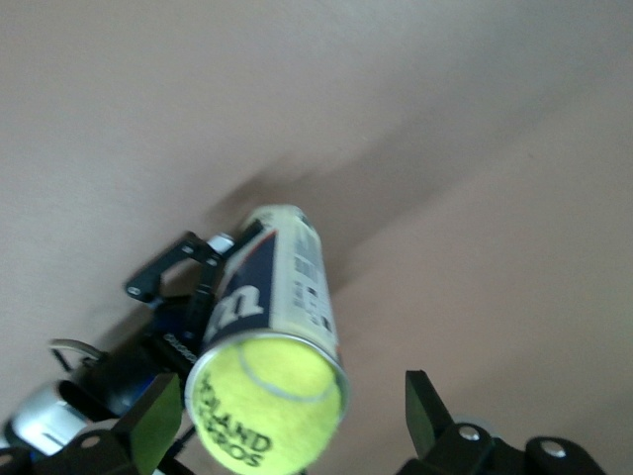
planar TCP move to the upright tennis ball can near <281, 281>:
left by 1 cm and up by 3 cm
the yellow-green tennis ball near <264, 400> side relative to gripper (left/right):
left
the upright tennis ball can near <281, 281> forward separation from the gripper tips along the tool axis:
4 cm
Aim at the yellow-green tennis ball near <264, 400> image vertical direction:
down
